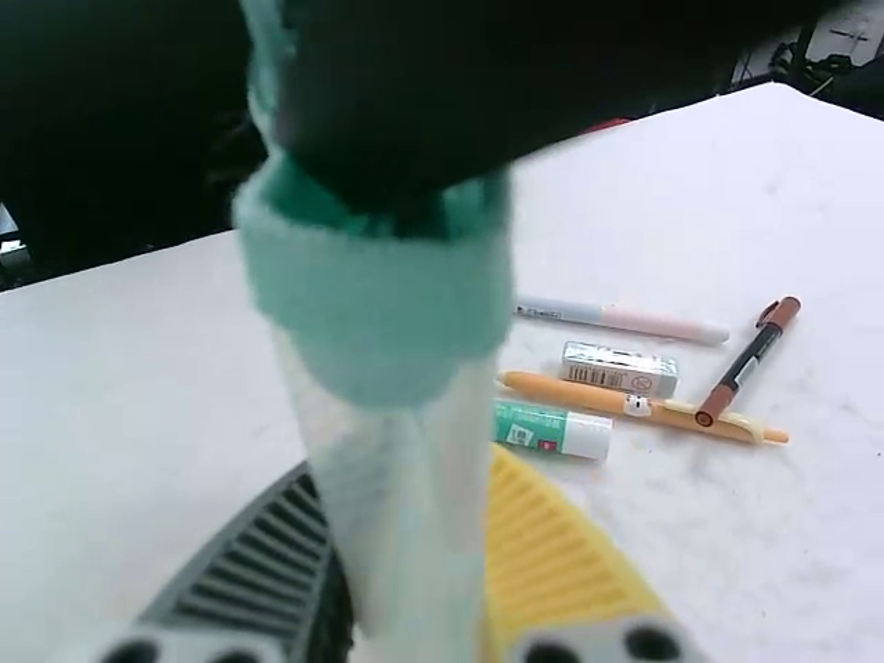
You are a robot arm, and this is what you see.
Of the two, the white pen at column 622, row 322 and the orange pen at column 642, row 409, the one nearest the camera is the orange pen.
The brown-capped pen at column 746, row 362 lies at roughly 33 cm from the camera.
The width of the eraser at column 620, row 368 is 2 cm.
